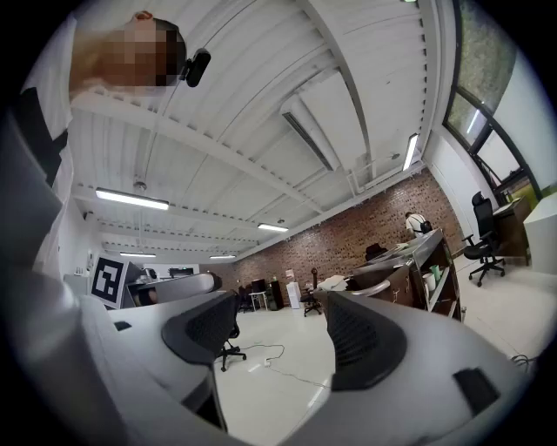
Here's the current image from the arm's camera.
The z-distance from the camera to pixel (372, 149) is 7 ft.
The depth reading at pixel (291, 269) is 16 ft.
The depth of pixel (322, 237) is 14 ft.
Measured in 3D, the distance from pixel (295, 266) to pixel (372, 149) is 14 ft.
